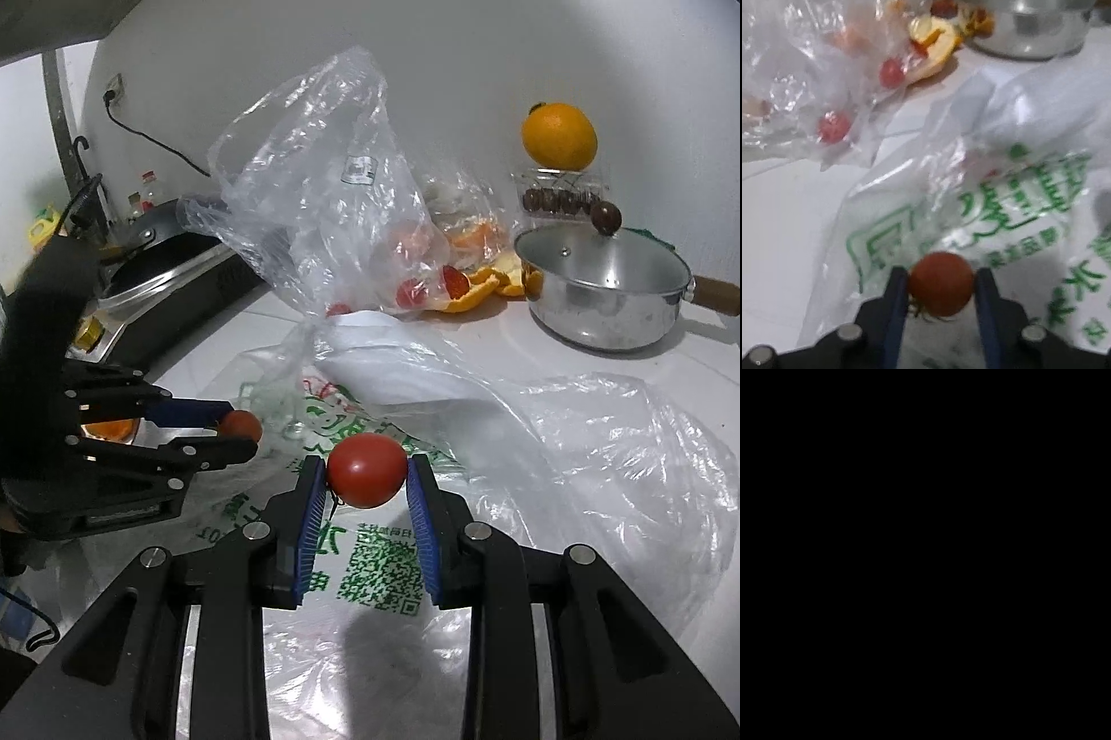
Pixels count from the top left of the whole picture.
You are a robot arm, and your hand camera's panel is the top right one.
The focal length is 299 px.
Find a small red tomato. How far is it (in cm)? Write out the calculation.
Location: (941, 290)
Opposite edges: (918, 307), (965, 260)
Size in pixels = sqrt((965 - 918)**2 + (307 - 260)**2) = 66 px
Actual size ~ 2.7 cm
Distance = focal length * actual size / size in pixels = 299 * 2.7 / 66 = 12.2 cm
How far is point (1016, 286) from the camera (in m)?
0.153
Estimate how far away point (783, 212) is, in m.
0.209
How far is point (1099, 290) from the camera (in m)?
0.142
